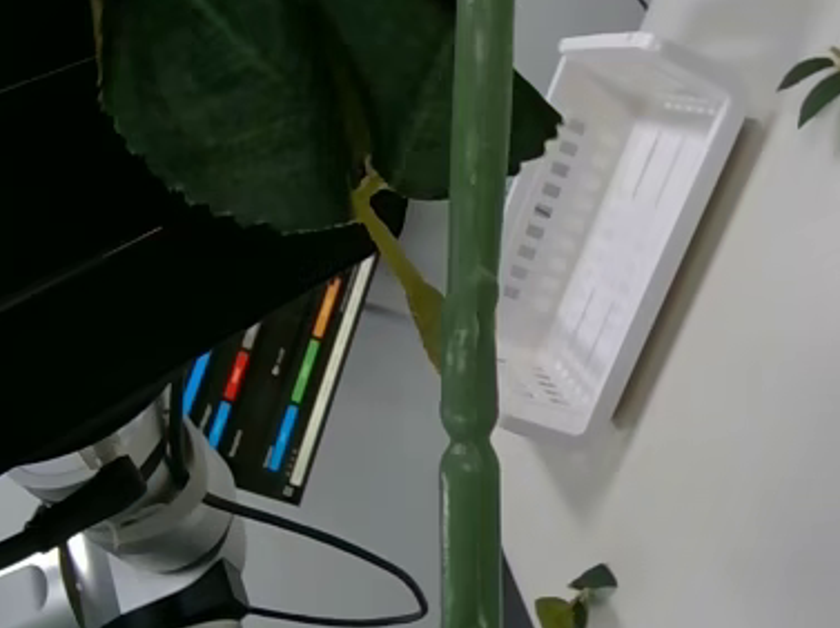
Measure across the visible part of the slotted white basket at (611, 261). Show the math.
Real size ≈ 35.5 cm
Edges: (533, 430), (666, 43)
Apparent size = √((666 - 533)² + (430 - 43)²) = 409 px
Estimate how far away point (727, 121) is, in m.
0.728
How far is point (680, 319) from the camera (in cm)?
77.5
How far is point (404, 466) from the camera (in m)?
2.728
